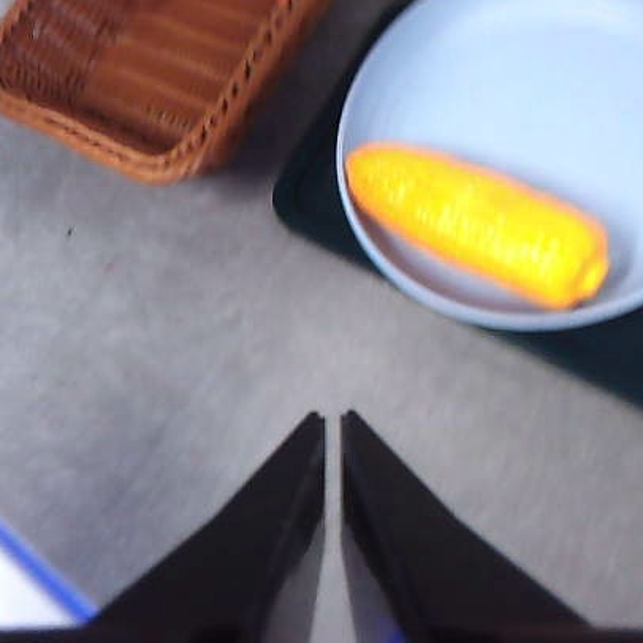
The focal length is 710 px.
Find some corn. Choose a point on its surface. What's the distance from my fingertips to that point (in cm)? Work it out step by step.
Where the fingertips would meet: pixel (335, 432), depth ≈ 12.3 cm
Corn: pixel (491, 224), depth ≈ 31.9 cm
Ahead = object depth − fingertip depth = 31.9 − 12.3 = 19.6 cm
Right of the fingertips ≈ 7.1 cm
Down from the fingertips ≈ -4.6 cm
Total distance = √(ahead² + right² + down²) = √(19.6² + 7.1² + (-4.6)²) = 21.3 cm
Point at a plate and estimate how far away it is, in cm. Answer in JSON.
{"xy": [589, 72], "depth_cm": 37.4}
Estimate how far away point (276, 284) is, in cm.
39.0
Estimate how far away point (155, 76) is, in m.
0.464
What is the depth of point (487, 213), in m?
0.321
